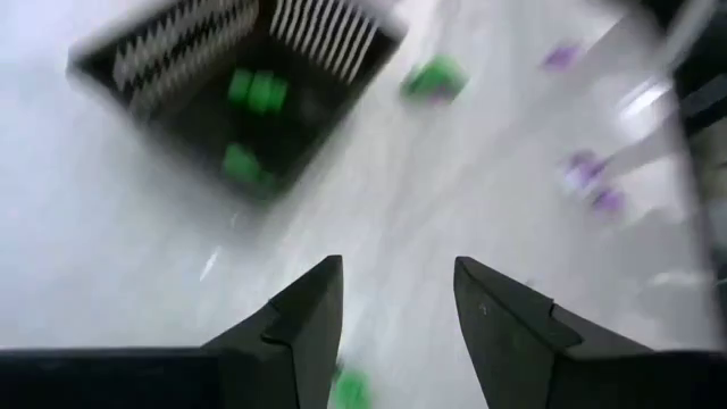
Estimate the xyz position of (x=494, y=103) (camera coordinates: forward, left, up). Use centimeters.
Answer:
(32.7, -11.4, 9.3)

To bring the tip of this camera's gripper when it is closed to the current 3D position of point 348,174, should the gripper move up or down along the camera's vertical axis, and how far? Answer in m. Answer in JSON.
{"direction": "up", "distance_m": 0.041}

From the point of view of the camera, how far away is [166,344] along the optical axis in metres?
0.173

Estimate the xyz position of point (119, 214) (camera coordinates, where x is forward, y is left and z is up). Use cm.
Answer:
(19.1, 13.0, -0.3)

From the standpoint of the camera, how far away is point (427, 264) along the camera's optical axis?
23.7 cm

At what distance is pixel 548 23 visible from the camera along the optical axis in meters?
0.419

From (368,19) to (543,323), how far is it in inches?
9.12

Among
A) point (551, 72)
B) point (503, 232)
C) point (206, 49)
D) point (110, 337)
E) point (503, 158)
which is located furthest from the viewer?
point (551, 72)

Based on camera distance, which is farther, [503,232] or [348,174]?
[503,232]

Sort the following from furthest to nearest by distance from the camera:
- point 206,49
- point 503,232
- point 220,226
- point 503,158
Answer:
point 503,158 > point 503,232 > point 206,49 > point 220,226

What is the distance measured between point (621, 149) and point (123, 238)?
0.423m

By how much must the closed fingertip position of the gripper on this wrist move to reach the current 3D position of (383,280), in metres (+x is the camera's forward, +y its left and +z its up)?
(0.113, 0.000, -0.025)

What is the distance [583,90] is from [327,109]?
0.289 metres

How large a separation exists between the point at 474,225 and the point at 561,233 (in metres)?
0.080

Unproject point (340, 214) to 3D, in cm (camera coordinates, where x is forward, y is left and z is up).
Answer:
(23.2, 1.7, -0.4)

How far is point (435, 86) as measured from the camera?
30.3cm

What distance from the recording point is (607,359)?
0.049 m

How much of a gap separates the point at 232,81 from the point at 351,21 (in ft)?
0.293

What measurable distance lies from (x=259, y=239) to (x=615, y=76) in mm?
438

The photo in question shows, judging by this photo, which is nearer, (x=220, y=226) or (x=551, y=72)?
(x=220, y=226)

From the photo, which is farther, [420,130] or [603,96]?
[603,96]

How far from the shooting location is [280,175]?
22.6cm

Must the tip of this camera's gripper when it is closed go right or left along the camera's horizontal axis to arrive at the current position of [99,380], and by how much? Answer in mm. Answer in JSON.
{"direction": "left", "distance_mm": 36}

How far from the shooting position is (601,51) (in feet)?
1.415

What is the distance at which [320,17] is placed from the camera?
0.254 m

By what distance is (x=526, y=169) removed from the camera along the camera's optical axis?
30.4 centimetres

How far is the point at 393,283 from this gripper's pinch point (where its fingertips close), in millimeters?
117
